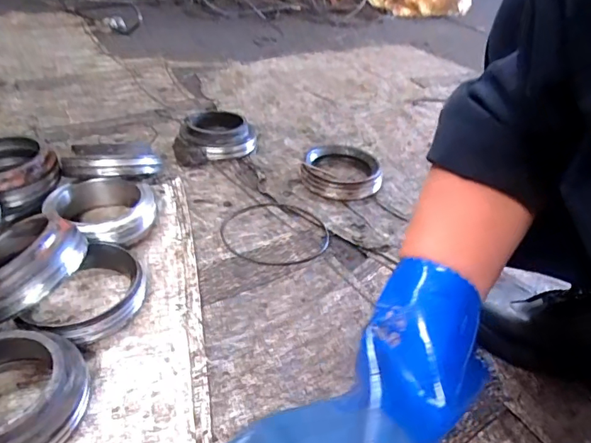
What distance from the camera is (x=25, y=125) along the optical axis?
100.0cm

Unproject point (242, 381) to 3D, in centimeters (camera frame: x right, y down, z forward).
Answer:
(-6.0, 18.1, 53.2)

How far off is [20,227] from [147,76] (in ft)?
2.54

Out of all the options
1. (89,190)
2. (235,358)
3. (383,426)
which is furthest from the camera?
(89,190)

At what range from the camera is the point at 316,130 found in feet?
3.50

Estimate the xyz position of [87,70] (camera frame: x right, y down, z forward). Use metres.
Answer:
(-0.579, -0.422, 1.320)

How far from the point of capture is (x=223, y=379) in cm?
53.2

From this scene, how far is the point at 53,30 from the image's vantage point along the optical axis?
1.60 metres

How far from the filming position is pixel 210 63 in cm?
139.1

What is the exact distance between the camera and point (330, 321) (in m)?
0.61

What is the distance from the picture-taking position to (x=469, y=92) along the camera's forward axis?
344 mm

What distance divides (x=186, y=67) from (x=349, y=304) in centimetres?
97.5

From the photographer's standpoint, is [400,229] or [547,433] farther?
[400,229]

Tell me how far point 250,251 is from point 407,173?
390mm

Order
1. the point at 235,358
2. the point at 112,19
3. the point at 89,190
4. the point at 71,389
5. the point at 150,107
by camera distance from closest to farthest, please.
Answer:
the point at 71,389
the point at 235,358
the point at 89,190
the point at 150,107
the point at 112,19

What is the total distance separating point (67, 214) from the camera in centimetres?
75.4

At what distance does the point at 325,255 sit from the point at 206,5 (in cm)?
152.9

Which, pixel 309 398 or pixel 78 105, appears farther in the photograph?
pixel 78 105

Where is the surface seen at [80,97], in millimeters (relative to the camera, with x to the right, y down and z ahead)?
(-525, -303, 1161)

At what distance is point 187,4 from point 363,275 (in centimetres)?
162.5

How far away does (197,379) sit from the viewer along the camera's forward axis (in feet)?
1.72

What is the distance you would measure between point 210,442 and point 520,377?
36.8 cm

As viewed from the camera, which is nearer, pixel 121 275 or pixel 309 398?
pixel 309 398
